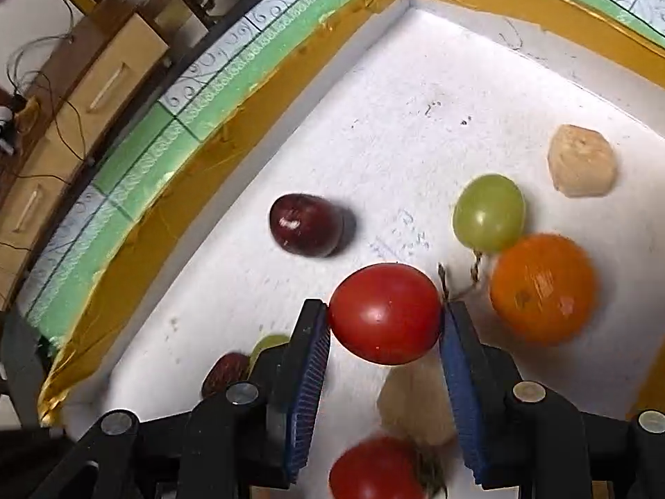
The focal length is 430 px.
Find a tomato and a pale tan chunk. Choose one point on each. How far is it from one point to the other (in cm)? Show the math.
Tomato: at (383, 312), depth ≈ 10.7 cm
Pale tan chunk: at (579, 155), depth ≈ 14.3 cm
Difference in the image plane ≈ 8.4 cm
Depth difference = 14.3 - 10.7 = 3.6 cm
Total distance = √(difference in the image plane² + depth difference²) = √(8.4² + 3.6²) = 9.1 cm
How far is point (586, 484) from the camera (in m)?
0.05
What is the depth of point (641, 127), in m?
0.16
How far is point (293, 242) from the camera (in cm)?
15.9
